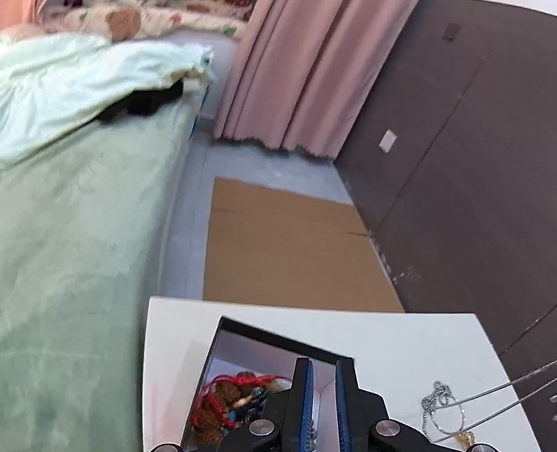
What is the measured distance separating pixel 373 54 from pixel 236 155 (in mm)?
861

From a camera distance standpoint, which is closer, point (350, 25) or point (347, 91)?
point (350, 25)

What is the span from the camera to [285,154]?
1.74m

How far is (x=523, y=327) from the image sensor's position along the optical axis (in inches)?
22.02

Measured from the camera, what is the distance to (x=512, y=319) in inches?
23.57

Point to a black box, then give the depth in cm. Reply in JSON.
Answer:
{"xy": [238, 340], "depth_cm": 21.3}

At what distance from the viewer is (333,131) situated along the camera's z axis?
64.23 inches

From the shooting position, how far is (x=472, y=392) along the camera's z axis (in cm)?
27.4

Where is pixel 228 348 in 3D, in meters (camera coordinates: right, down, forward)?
(-0.039, 0.090, 0.218)

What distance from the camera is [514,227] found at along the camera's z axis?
0.66 metres

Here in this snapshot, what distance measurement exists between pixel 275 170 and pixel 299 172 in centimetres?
13.4

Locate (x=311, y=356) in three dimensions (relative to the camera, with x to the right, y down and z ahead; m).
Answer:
(0.023, 0.095, 0.212)

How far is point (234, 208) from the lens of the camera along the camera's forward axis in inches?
47.05

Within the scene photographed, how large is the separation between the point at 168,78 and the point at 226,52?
2.996 ft

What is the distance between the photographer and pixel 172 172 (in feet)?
1.67

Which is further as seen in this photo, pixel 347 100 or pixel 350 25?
pixel 347 100

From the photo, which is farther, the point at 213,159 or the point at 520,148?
the point at 213,159

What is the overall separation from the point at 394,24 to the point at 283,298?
1.41 meters
